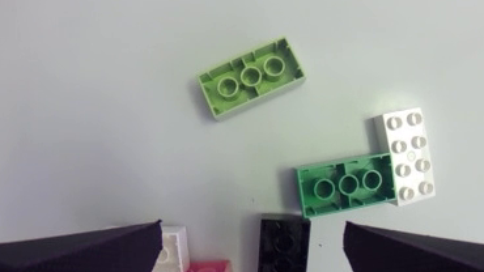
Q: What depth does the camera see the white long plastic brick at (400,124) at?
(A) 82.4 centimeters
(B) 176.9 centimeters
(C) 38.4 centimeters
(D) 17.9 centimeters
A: (D)
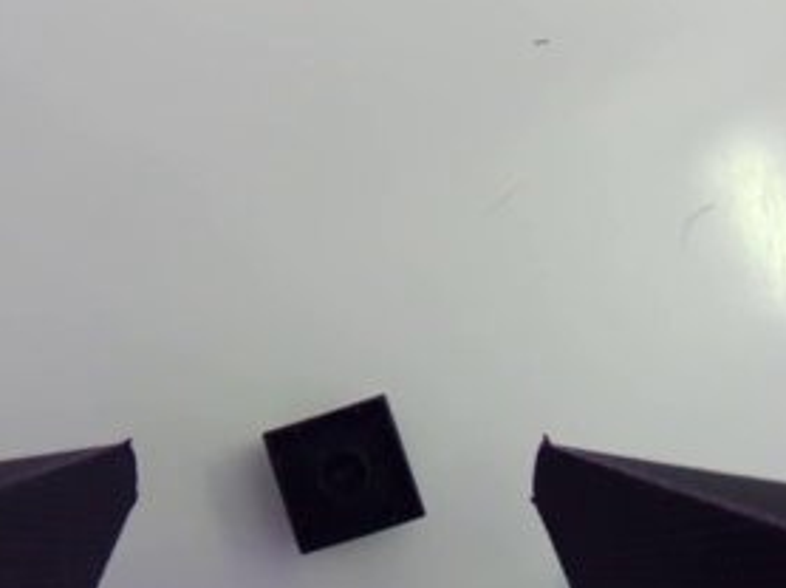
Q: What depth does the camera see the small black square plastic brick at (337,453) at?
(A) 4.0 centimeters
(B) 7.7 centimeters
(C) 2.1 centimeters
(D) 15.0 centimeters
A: (D)
